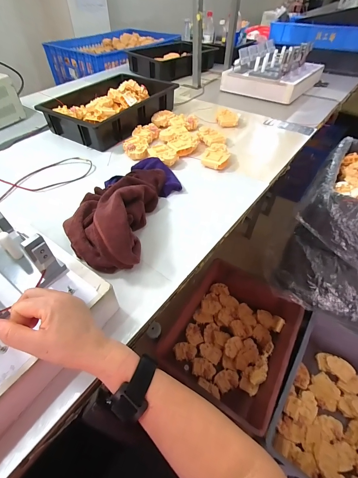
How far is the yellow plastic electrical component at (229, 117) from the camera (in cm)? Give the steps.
Edges: (215, 118), (239, 118)
Physical size: about 8.5 cm
Apparent size = 239 - 215 = 24 px
Focal length: about 240 px
Distance from the camera = focal length * physical size / apparent size = 240 * 8.5 / 24 = 85.0 cm
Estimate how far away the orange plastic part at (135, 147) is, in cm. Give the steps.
Edges: (122, 146), (148, 146)
Physical size: about 7.8 cm
Apparent size = 148 - 122 = 26 px
Distance from the camera = focal length * physical size / apparent size = 240 * 7.8 / 26 = 72.0 cm
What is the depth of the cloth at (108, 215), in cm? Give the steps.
Edges: (129, 172), (129, 269)
Physical size: about 20.6 cm
Apparent size = 269 - 172 = 97 px
Distance from the camera = focal length * physical size / apparent size = 240 * 20.6 / 97 = 51.0 cm
